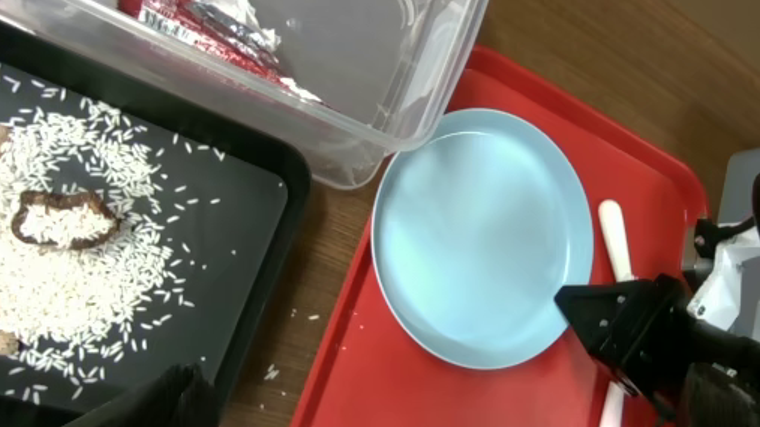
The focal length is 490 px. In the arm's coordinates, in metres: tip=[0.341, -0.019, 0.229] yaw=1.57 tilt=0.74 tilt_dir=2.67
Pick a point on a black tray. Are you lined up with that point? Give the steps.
Black tray: pixel (260, 183)
Going straight down, the gripper lands at: (302, 332)
Error right in the image ≈ -0.033 m
Error up in the image ≈ 0.095 m
Image right, in the arm's axes = (cos(yaw), sin(yaw)) = (cos(1.57), sin(1.57)) = (0.001, 1.000)
Image up, in the arm's axes = (-sin(yaw), cos(yaw)) = (-1.000, 0.001)
Move = error right × image right + error up × image up = -0.033 × (0.001, 1.000) + 0.095 × (-1.000, 0.001) = (-0.095, -0.033) m
Target = tip + move = (0.341, -0.019) + (-0.095, -0.033) = (0.246, -0.052) m
Length of the move = √((-0.095)² + (-0.033)²) = 0.101 m
Lined up (within 0.02 m)? 0.101 ≥ 0.02, so no
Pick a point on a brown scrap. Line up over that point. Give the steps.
Brown scrap: pixel (36, 200)
Going straight down, the gripper lands at: (302, 332)
Error right in the image ≈ -0.140 m
Error up in the image ≈ 0.068 m
Image right, in the arm's axes = (cos(yaw), sin(yaw)) = (cos(1.57), sin(1.57)) = (0.001, 1.000)
Image up, in the arm's axes = (-sin(yaw), cos(yaw)) = (-1.000, 0.001)
Move = error right × image right + error up × image up = -0.140 × (0.001, 1.000) + 0.068 × (-1.000, 0.001) = (-0.068, -0.140) m
Target = tip + move = (0.341, -0.019) + (-0.068, -0.140) = (0.273, -0.159) m
Length of the move = √((-0.068)² + (-0.140)²) = 0.156 m
Lined up already (within 0.02 m)? 0.156 ≥ 0.02, so no
